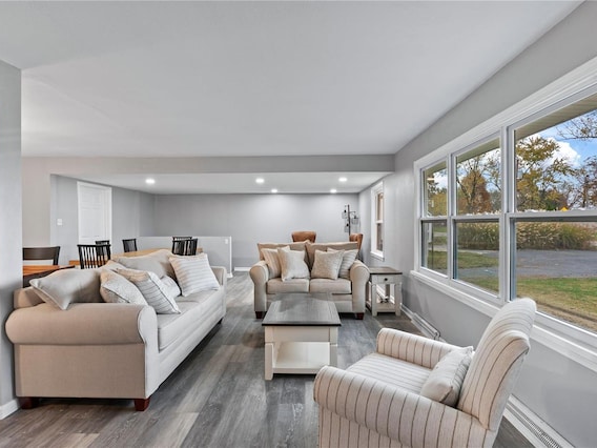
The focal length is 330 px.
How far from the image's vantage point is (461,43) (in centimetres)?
200

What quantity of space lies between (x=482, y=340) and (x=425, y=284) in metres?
2.61

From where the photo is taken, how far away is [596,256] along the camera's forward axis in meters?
1.67

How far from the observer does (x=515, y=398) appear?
212 centimetres

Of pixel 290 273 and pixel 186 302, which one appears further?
pixel 290 273

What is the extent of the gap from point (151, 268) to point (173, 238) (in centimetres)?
413

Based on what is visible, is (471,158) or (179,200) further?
(179,200)

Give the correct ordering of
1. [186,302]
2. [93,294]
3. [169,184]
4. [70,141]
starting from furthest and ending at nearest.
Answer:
[169,184], [70,141], [186,302], [93,294]

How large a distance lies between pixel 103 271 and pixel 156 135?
2.05 metres

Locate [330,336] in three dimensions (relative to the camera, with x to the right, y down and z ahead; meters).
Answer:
(0.27, 0.91, 2.68)

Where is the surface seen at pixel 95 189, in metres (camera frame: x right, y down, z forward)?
(-4.27, -0.72, 7.11)

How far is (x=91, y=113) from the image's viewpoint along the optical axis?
340cm

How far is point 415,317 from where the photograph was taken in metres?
4.11

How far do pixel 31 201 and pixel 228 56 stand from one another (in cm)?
526

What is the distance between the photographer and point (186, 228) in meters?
9.38

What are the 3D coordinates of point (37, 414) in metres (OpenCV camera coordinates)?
(-1.78, 1.30, 2.32)

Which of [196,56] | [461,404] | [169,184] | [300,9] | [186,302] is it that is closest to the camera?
[461,404]

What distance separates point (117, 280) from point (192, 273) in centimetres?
119

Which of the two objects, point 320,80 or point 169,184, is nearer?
point 320,80

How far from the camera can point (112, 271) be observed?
284 cm

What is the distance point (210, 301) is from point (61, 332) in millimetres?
1476

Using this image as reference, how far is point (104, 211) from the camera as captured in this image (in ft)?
24.4

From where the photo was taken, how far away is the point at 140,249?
8.22 metres
